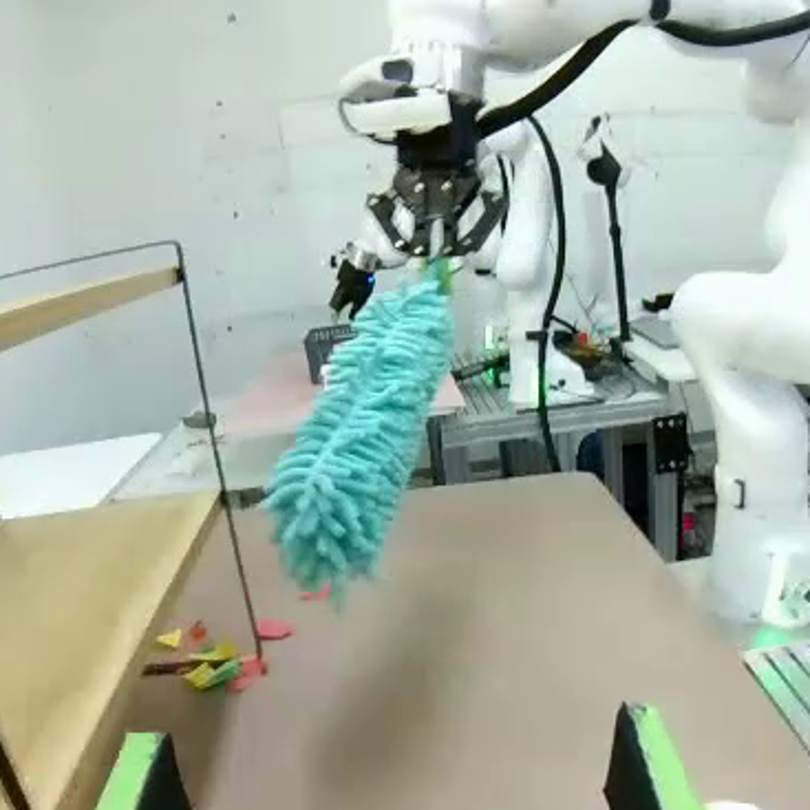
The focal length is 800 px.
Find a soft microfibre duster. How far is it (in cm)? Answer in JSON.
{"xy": [338, 484], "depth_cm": 46.5}
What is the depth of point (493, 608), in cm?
72.2
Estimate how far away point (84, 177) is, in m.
3.271
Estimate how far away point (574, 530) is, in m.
0.854
